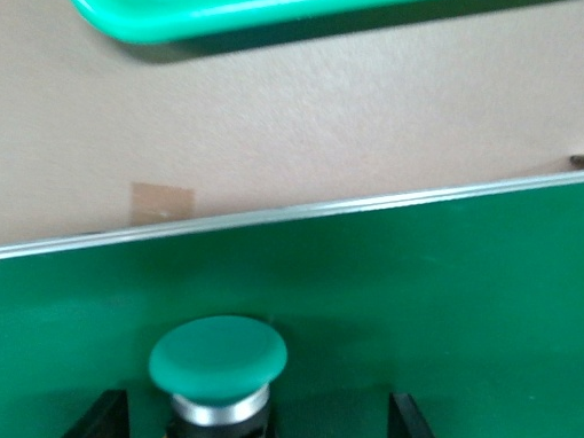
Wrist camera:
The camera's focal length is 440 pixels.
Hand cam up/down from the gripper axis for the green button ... Up.
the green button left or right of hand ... Left.
